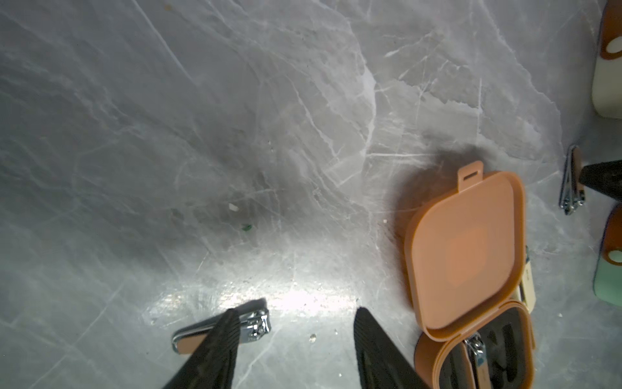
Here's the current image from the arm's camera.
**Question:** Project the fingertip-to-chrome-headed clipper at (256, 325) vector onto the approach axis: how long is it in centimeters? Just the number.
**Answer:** 2.8

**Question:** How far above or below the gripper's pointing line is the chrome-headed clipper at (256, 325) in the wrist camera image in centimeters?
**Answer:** down by 4.5

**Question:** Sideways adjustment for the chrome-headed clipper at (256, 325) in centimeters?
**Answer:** left by 2.9

